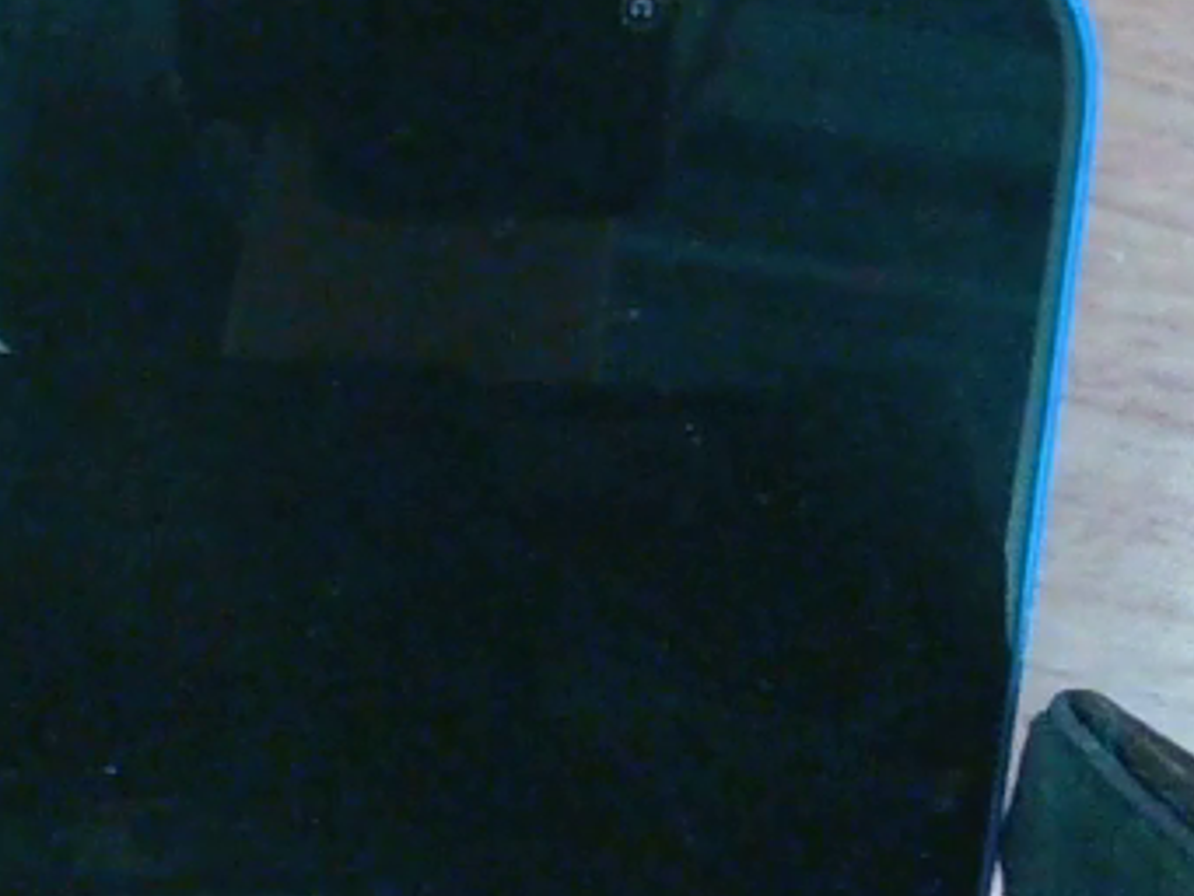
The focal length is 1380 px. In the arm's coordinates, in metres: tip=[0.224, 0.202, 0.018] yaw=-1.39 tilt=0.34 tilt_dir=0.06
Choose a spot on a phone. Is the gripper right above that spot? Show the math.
Phone: pixel (495, 484)
Where the gripper would land: (478, 732)
Offset right in the picture: about 0.001 m
Offset up in the picture: about 0.019 m
Picture right, in the arm's axes = (cos(yaw), sin(yaw)) = (cos(-1.39), sin(-1.39)) = (0.180, -0.984)
Picture up, in the arm's axes = (-sin(yaw), cos(yaw)) = (0.984, 0.180)
Move = offset right * picture right + offset up * picture up = 0.001 * (0.180, -0.984) + 0.019 * (0.984, 0.180) = (0.019, 0.002) m
Target = tip + move = (0.224, 0.202) + (0.019, 0.002) = (0.243, 0.204) m
Distance to move = sqrt(0.019^2 + 0.002^2) = 0.019 m
Lined up (within 0.02 m)? 0.019 < 0.02, so yes
